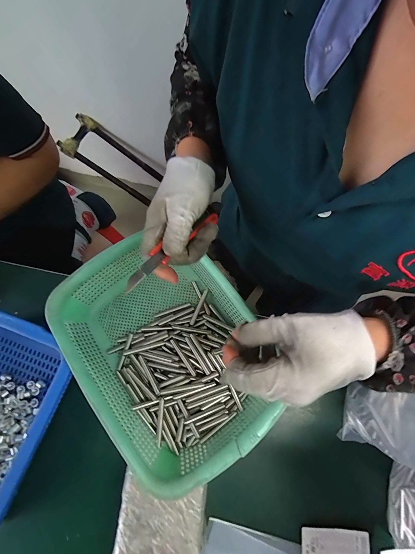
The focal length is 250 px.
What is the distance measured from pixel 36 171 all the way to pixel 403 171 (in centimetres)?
54.2

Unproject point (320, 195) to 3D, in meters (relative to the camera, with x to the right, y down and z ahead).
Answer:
(0.088, -0.064, 0.193)

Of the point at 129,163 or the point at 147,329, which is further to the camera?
the point at 129,163

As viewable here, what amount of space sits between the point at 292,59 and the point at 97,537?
0.890m

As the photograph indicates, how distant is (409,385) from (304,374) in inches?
3.30

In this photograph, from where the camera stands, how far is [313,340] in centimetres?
18.6

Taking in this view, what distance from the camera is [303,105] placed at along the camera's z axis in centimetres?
17.2

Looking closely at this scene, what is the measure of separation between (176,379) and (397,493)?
1.112 ft

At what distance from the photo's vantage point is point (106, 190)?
1368 millimetres

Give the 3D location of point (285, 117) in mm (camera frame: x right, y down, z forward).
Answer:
(58, -119, 184)

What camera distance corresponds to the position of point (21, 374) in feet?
1.290

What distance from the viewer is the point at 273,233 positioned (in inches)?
10.84

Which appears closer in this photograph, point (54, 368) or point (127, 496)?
point (127, 496)

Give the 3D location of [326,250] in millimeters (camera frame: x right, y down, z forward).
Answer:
(111, -25, 229)

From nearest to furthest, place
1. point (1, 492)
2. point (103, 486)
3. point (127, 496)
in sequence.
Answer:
point (1, 492), point (127, 496), point (103, 486)

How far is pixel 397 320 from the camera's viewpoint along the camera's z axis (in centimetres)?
19.6

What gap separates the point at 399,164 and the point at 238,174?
0.428 feet

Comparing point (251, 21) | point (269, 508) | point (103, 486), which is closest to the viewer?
point (251, 21)

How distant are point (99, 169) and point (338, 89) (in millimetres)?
917

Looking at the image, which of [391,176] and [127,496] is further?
[127,496]

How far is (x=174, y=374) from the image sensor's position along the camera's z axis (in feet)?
1.114

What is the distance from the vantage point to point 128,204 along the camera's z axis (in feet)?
4.752

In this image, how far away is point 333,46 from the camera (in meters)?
0.132
